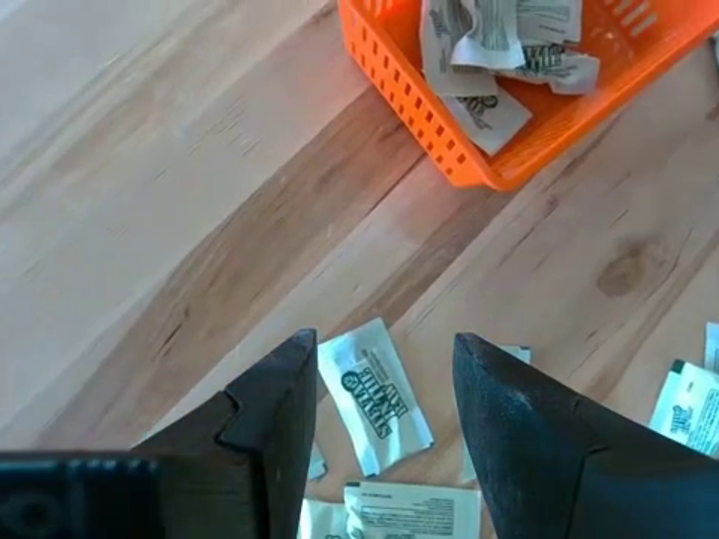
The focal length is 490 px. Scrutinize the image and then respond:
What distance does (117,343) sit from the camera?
0.20 metres

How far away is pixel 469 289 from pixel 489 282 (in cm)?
1.0

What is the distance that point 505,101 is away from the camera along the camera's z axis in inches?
9.31

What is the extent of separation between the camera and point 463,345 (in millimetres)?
101

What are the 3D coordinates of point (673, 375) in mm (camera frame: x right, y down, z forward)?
(153, 52, 238)

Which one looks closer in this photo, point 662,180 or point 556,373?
point 556,373

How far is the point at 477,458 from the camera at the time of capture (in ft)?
0.30

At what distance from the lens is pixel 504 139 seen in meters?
0.23

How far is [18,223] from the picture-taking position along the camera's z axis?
20.5cm

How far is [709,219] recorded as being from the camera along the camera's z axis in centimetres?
25.4

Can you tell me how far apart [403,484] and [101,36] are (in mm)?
246

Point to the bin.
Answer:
(388,75)

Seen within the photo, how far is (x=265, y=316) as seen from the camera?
8.50 inches

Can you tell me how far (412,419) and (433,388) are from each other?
0.02 metres

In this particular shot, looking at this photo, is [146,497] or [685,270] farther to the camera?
[685,270]

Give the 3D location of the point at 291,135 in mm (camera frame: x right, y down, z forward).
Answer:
(-32, -63, 227)

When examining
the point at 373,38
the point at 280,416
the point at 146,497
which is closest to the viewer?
the point at 146,497

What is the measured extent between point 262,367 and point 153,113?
0.586 feet
